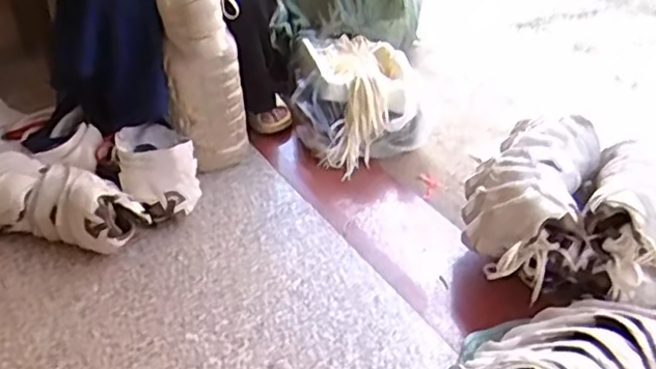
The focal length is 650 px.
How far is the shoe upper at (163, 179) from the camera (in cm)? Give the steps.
Endpoints: (157, 124), (157, 222)
Real size ~ 20.8 cm
Apparent size = 222 - 124 = 98 px
Distance from the camera = focal length * real size / apparent size = 650 * 20.8 / 98 = 138.0 cm
